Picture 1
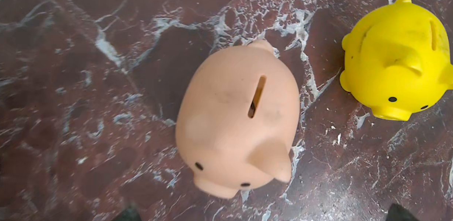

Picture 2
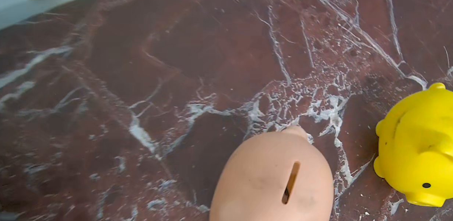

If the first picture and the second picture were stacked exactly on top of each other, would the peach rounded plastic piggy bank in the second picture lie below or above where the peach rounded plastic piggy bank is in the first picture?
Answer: below
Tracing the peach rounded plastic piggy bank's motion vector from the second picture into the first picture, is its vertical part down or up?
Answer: up
